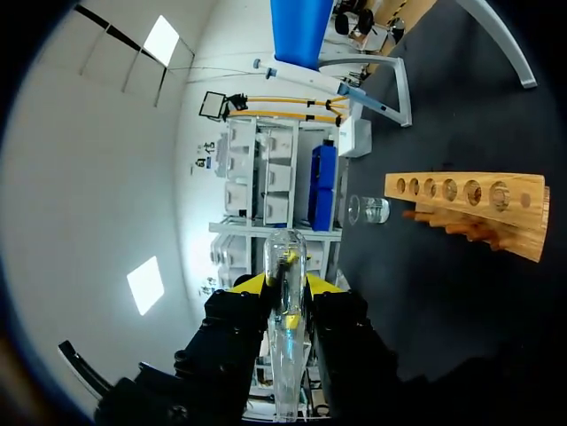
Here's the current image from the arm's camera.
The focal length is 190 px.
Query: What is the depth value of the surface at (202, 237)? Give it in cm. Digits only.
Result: 249.0
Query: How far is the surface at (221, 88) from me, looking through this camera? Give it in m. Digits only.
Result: 2.129
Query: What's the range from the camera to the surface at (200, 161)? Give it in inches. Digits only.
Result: 90.9
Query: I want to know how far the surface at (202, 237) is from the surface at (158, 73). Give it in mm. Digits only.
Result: 2358
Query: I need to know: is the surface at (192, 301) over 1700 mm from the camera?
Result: yes
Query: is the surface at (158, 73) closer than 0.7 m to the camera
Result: no
